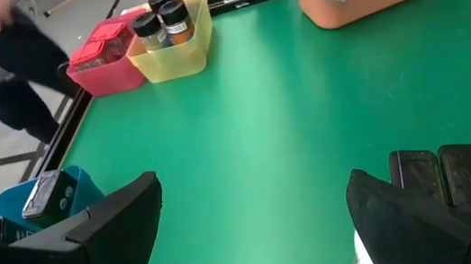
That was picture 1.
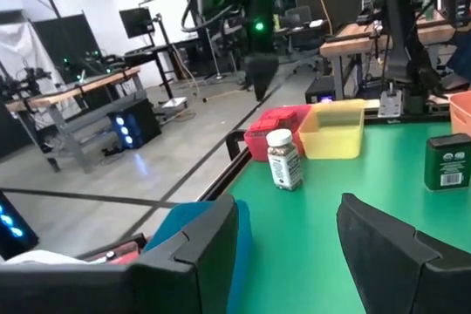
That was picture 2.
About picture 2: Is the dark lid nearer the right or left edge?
Right
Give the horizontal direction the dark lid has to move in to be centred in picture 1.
Right
